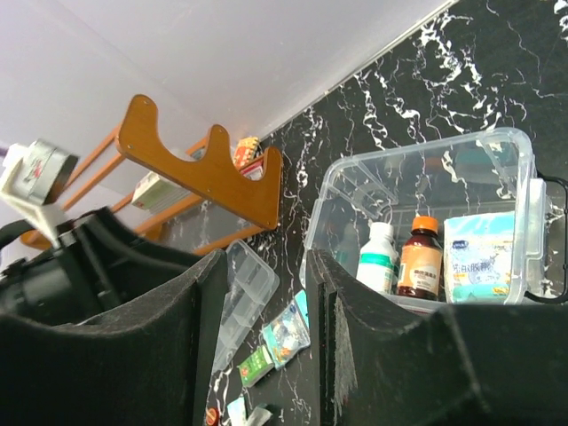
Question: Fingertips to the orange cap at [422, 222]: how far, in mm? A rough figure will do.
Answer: 311

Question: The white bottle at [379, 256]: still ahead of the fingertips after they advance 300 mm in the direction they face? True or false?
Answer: false

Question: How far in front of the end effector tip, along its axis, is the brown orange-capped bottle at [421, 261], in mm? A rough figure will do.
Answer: 121

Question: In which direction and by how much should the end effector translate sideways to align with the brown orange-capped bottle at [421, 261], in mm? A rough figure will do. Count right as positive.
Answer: 160

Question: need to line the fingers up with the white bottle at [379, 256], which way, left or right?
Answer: right

